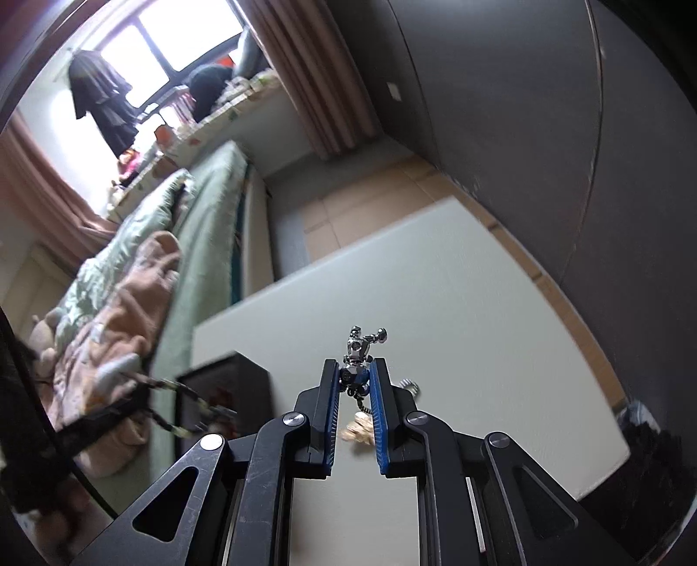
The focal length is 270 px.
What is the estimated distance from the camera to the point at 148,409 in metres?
0.145

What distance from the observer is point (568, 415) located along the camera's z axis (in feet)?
0.481

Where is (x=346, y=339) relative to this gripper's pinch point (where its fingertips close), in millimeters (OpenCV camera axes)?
(-7, 5, 143)

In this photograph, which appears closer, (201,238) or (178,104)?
(201,238)

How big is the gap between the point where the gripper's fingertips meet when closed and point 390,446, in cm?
6.3

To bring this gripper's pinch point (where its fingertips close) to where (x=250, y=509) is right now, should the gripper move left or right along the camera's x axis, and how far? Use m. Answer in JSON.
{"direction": "left", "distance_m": 0.022}

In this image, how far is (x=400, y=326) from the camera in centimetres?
25.7

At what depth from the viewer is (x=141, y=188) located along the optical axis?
1.241 m

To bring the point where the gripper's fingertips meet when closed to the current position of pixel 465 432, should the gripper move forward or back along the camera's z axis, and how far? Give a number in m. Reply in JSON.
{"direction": "forward", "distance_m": 0.051}

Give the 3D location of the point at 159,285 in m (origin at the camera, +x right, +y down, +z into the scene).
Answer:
(-0.395, -0.028, 0.445)

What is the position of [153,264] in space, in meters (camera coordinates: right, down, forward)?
(-0.475, -0.085, 0.507)

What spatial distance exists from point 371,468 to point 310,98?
1536 mm

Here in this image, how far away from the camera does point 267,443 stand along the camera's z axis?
0.205 feet

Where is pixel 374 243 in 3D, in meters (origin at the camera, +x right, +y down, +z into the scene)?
(0.028, -0.071, 0.331)

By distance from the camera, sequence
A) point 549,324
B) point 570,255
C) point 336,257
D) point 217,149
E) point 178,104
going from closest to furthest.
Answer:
point 549,324 < point 336,257 < point 570,255 < point 217,149 < point 178,104

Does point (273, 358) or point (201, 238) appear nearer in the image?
point (273, 358)

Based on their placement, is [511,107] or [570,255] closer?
[511,107]

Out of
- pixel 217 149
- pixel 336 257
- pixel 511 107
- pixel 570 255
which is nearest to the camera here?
pixel 336 257

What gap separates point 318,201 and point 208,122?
0.868 meters

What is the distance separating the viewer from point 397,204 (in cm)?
104.4

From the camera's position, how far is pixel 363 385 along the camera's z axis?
0.113 meters

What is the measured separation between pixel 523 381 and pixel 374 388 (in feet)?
0.535

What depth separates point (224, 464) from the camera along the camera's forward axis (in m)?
0.056

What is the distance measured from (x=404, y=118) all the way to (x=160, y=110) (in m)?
1.467

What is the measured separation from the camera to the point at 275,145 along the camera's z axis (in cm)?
140.2

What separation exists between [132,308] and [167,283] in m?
0.095

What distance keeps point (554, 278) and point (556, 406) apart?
2.104ft
